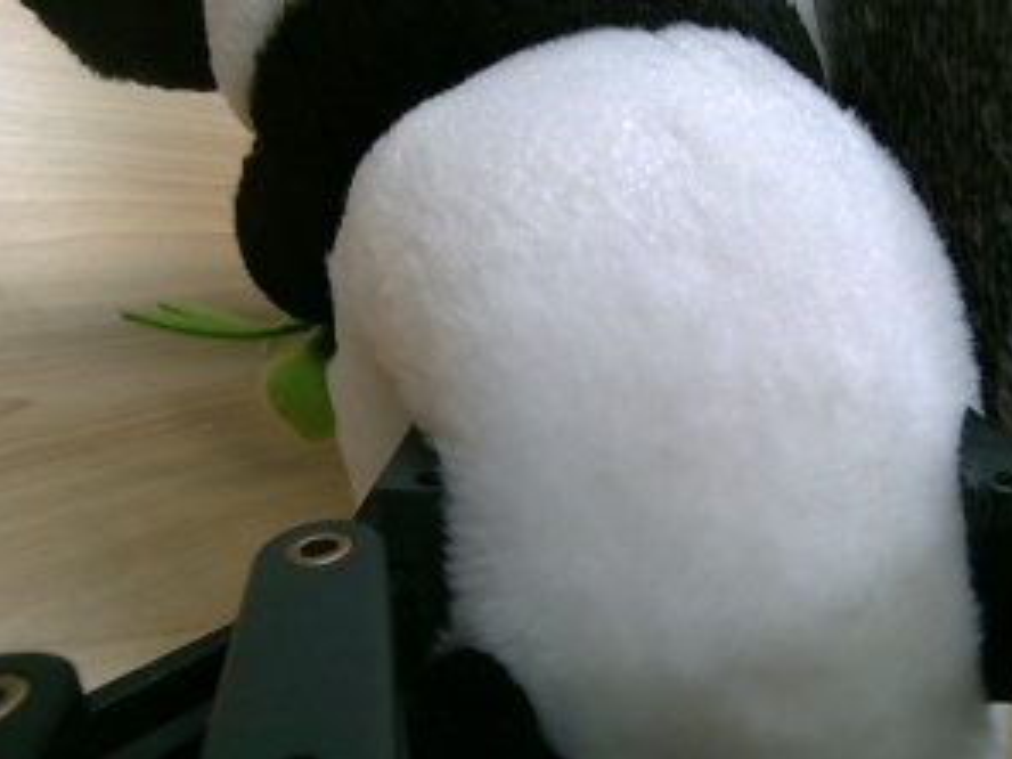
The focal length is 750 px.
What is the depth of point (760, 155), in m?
0.080
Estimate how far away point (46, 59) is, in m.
0.251
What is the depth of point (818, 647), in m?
0.074
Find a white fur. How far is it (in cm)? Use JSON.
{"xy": [647, 285], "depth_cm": 7.7}
